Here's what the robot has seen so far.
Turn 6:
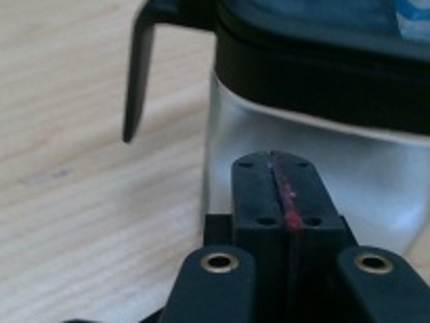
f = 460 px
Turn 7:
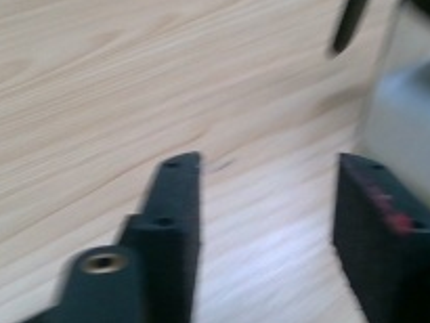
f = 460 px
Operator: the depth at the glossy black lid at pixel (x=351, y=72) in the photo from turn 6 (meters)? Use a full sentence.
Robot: In camera coordinates, the glossy black lid at pixel (x=351, y=72) in the photo from turn 6 has a depth of 0.096 metres.
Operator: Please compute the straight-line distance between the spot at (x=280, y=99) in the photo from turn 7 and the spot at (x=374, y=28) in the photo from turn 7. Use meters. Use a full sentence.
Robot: The distance separating the spot at (x=280, y=99) in the photo from turn 7 and the spot at (x=374, y=28) in the photo from turn 7 is roughly 0.088 metres.
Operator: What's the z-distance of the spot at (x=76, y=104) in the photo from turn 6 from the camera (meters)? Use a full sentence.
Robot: By my estimate, the spot at (x=76, y=104) in the photo from turn 6 is 0.211 metres from the camera.
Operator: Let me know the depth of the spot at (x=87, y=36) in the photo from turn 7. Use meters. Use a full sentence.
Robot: The distance from the camera to the spot at (x=87, y=36) in the photo from turn 7 comes out to 0.249 metres.
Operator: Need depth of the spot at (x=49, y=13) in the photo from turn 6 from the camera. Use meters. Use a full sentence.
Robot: The spot at (x=49, y=13) in the photo from turn 6 has a depth from the camera of 0.270 metres.
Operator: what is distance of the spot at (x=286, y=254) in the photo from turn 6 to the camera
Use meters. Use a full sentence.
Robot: The distance from the camera to the spot at (x=286, y=254) in the photo from turn 6 comes out to 0.078 metres.
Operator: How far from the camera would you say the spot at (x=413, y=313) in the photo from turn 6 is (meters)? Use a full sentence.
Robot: The image puts the spot at (x=413, y=313) in the photo from turn 6 at a depth of 0.059 metres.
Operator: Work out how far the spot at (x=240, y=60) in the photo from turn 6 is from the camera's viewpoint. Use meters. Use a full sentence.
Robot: The spot at (x=240, y=60) in the photo from turn 6 lies at roughly 0.103 metres from the camera.
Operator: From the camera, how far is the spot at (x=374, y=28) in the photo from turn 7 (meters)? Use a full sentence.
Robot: From the lens, the spot at (x=374, y=28) in the photo from turn 7 is about 0.258 metres away.
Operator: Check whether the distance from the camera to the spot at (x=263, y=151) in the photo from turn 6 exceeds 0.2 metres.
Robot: no
